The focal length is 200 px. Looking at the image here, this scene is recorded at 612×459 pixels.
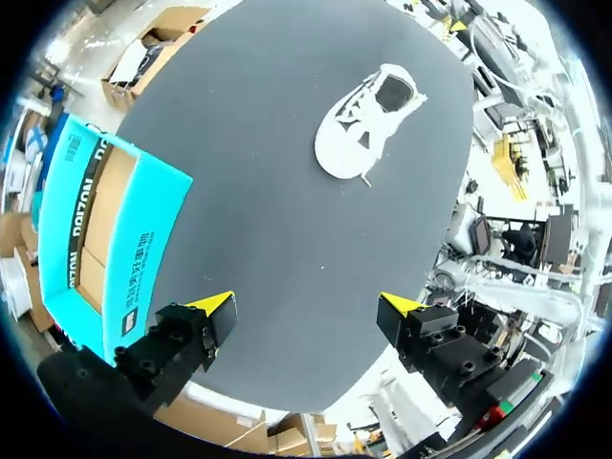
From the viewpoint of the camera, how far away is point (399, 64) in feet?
1.05

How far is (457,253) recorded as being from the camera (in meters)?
1.06

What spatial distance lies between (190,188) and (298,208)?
17.1 centimetres

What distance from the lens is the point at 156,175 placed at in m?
0.17

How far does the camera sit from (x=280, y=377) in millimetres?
314

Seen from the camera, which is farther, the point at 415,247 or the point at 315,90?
the point at 415,247

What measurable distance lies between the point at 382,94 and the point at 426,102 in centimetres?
21.5

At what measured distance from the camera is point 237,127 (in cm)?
27.4

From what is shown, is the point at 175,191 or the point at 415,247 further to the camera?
the point at 415,247

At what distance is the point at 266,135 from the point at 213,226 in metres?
0.16

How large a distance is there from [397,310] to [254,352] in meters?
0.32

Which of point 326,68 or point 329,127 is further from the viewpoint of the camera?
point 326,68

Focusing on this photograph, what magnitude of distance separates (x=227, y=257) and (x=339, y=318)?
0.22m

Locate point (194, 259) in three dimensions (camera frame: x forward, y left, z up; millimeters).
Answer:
(275, 176, -55)

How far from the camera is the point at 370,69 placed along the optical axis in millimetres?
307

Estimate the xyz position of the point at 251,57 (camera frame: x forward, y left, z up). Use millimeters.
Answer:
(265, 102, 304)

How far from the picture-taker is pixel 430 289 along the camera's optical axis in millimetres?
1046

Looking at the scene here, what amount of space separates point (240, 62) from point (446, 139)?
0.46 m

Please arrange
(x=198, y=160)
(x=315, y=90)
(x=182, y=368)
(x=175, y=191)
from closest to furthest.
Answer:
(x=182, y=368)
(x=175, y=191)
(x=198, y=160)
(x=315, y=90)

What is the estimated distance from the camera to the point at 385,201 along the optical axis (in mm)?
327

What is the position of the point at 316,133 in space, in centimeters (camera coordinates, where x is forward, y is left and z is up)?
(29.7, -1.3, 14.4)

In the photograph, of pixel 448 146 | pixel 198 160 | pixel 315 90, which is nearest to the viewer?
pixel 198 160

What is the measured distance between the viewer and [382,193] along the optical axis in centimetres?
32.5
